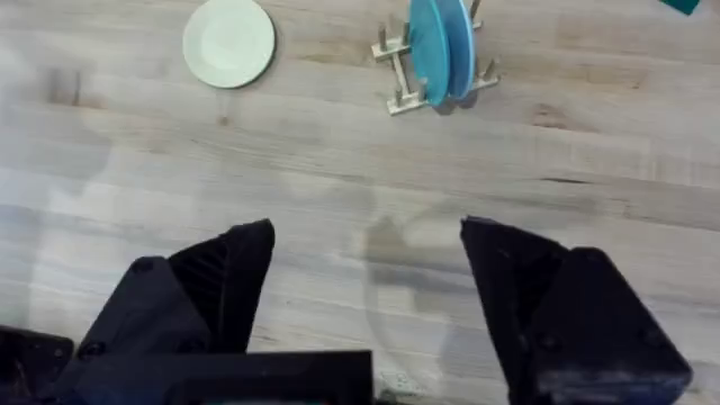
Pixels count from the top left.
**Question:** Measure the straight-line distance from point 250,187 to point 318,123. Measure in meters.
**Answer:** 0.113 meters.

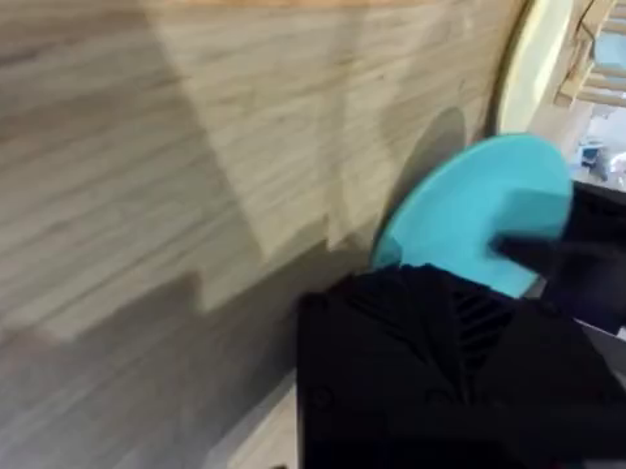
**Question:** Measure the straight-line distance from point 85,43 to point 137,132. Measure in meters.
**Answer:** 0.016 meters.

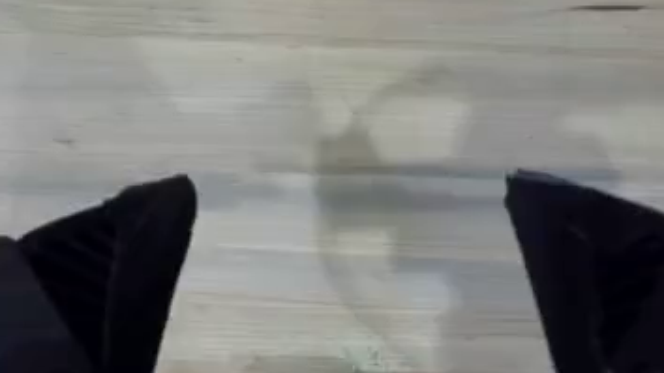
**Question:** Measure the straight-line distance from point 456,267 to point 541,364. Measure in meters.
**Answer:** 0.092 meters.

